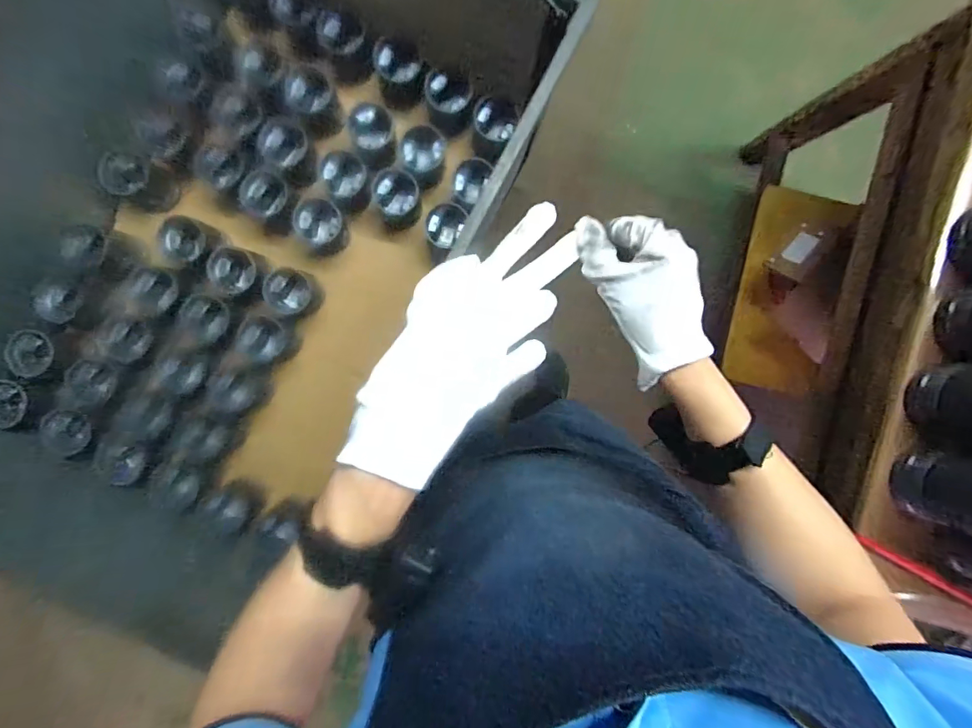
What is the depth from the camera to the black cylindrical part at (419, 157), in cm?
96.1
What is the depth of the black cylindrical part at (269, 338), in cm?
97.0
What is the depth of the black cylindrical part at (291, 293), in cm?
96.1
